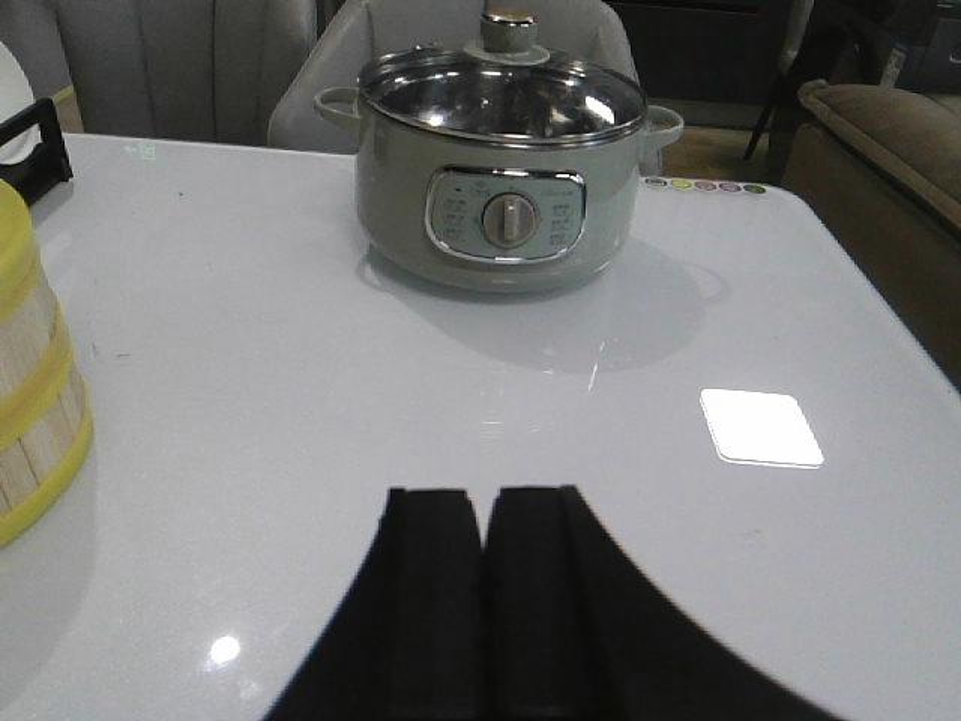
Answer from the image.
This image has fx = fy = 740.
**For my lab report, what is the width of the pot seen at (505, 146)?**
25.4 cm

